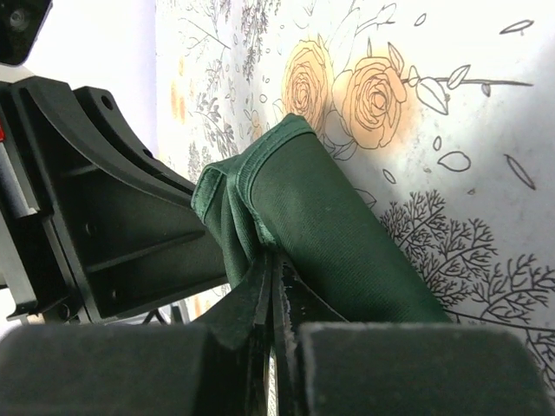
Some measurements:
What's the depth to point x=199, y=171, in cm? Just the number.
31.7
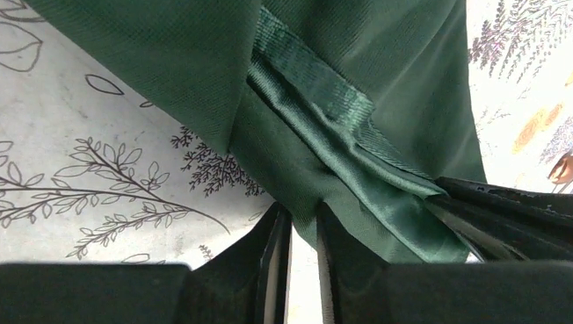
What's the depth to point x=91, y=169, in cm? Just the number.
9.7
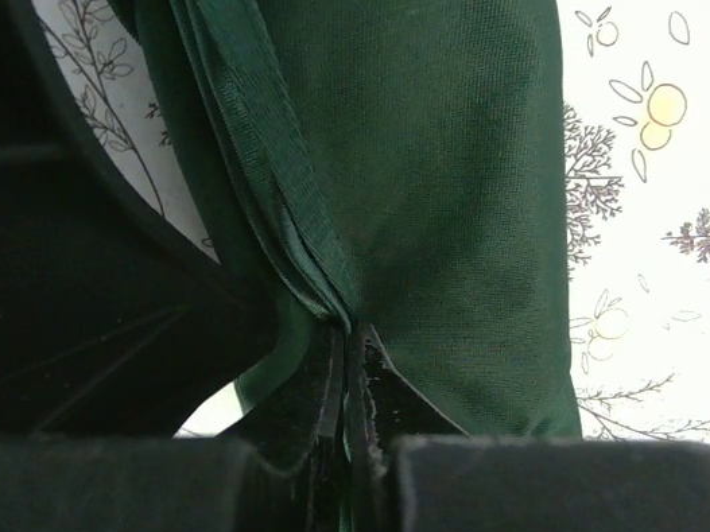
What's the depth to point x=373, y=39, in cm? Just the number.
12.9
